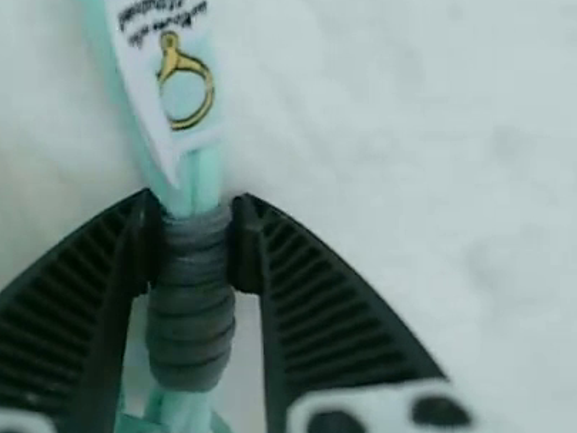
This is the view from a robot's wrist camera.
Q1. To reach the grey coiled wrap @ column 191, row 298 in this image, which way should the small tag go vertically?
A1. down

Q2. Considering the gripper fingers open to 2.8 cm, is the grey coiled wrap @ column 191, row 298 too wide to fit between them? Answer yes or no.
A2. no

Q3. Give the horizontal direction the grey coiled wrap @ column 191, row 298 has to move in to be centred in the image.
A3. right

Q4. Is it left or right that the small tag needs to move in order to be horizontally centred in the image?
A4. right

